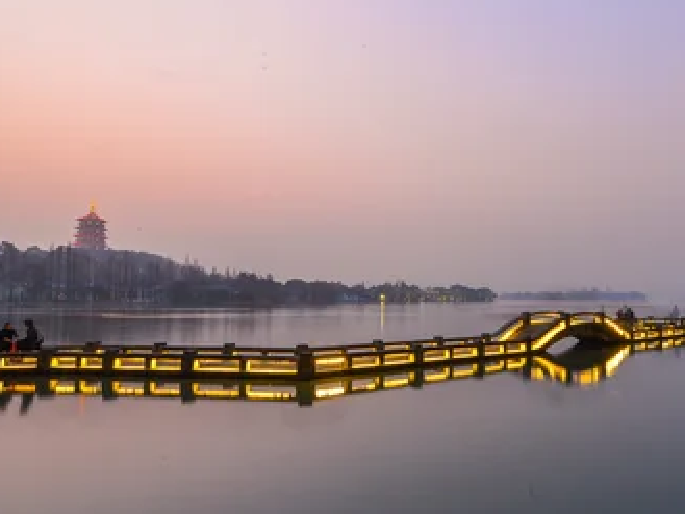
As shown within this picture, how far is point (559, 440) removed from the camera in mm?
11356

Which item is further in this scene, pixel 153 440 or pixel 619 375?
pixel 619 375

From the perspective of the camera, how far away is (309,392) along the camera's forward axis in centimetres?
1771

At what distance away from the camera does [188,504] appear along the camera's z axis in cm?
832

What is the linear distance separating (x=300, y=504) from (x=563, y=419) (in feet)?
23.9

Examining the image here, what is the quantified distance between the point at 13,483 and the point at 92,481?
998 mm

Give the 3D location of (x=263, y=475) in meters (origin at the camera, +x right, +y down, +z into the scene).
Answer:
(-1.06, 3.07, 9.60)

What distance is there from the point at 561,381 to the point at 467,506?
13.0 m

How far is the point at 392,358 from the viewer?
74.8ft

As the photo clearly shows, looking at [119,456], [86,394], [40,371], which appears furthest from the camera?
[40,371]

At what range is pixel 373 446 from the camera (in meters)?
11.3

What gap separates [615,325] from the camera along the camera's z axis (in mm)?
33869

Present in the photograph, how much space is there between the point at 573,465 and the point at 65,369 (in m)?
16.2

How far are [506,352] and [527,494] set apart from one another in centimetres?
1870

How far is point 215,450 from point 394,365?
12166mm

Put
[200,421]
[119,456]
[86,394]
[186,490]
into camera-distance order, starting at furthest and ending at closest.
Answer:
[86,394] → [200,421] → [119,456] → [186,490]

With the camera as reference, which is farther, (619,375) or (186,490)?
(619,375)

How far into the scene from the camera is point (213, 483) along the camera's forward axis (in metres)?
9.25

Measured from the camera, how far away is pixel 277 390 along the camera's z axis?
716 inches

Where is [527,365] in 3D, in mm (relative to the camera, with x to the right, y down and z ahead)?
(7124, 4177, 24750)

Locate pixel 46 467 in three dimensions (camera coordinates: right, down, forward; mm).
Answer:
(-4152, 3029, 10324)

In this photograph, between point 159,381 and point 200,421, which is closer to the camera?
point 200,421

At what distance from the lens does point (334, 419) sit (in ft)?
46.0
